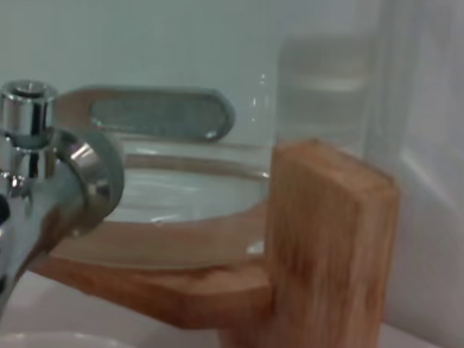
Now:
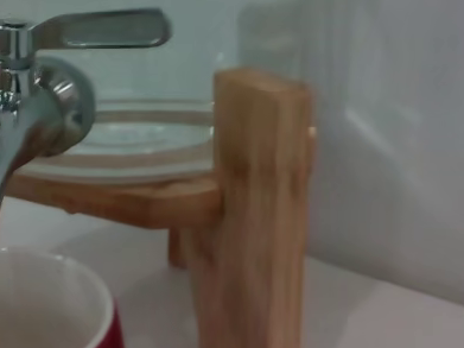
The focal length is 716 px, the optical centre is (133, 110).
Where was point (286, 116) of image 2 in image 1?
[368, 220]
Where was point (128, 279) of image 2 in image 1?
[145, 324]
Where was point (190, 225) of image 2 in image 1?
[233, 326]
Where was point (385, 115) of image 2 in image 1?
[448, 161]
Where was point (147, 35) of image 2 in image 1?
[201, 125]
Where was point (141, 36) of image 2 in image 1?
[195, 125]
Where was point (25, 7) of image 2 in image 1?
[44, 57]
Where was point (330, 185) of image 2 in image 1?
hidden
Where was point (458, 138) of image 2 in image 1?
out of view
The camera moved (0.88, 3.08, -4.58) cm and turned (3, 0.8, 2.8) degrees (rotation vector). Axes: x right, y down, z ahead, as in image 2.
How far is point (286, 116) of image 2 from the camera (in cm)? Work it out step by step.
Match in image 1: (368, 220)
Lens distortion: small
Corrected for the turn = (368, 220) rotated by (-3, -0.8, -2.8) degrees = (365, 247)
Disparity in y = 247 - 116 = 131 px
Pixels from centre = 247 - 110 = 137 px
Depth = (focal length * move down - pixels from centre * move ahead) / disparity = (716 * 3.08 - 137 * (-4.58)) / 131 = (2205.28 - (-627.46)) / 131 = 2832.74 / 131 = 21.6 cm
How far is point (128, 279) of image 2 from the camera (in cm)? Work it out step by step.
Match in image 1: (145, 324)
Lens distortion: small
Corrected for the turn = (145, 324) rotated by (-3, -0.8, -2.8) degrees = (147, 365)
Disparity in y = 365 - 279 = 86 px
Pixels from centre = 365 - 110 = 255 px
Depth = (focal length * move down - pixels from centre * move ahead) / disparity = (716 * 3.08 - 255 * (-4.58)) / 86 = (2205.28 - (-1167.9)) / 86 = 3373.18 / 86 = 39.2 cm
